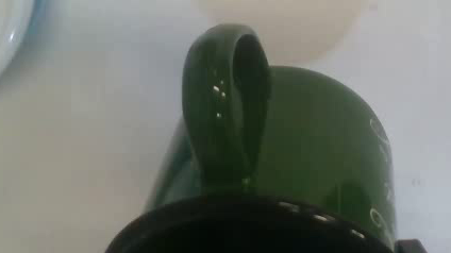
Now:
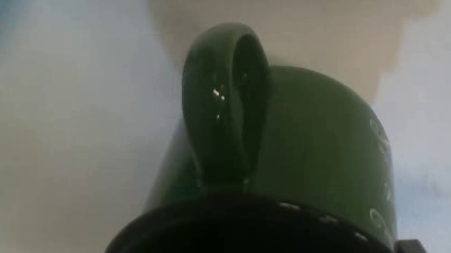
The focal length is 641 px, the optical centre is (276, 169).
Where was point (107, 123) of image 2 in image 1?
[123, 119]
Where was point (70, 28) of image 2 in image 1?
[95, 39]
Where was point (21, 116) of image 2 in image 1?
[52, 114]
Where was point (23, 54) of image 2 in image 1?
[55, 62]
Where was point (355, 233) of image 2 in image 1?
moved
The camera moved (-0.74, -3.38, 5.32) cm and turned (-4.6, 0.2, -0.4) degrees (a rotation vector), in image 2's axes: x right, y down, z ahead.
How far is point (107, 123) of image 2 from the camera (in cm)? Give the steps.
Same point in image 1: (123, 119)
Lens distortion: small
Corrected for the turn = (123, 119) rotated by (4.6, -0.2, 0.4) degrees = (120, 66)
Parallax in y = 66 - 123 = -57 px
Pixels from centre = 66 - 169 = -103 px
Depth = (focal length * move down - pixels from centre * move ahead) / parallax = (641 * (-3.38) - (-103) * 5.32) / (-57) = (-2166.58 - (-547.96)) / (-57) = -1618.62 / (-57) = 28.4 cm
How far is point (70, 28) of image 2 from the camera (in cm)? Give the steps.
Same point in image 1: (95, 39)
Lens distortion: small
Corrected for the turn = (95, 39) rotated by (4.6, -0.2, 0.4) degrees = (90, -17)
Parallax in y = -17 - 28 = -45 px
Pixels from centre = -17 - 169 = -186 px
Depth = (focal length * move down - pixels from centre * move ahead) / parallax = (641 * (-3.38) - (-186) * 5.32) / (-45) = (-2166.58 - (-989.52)) / (-45) = -1177.06 / (-45) = 26.2 cm
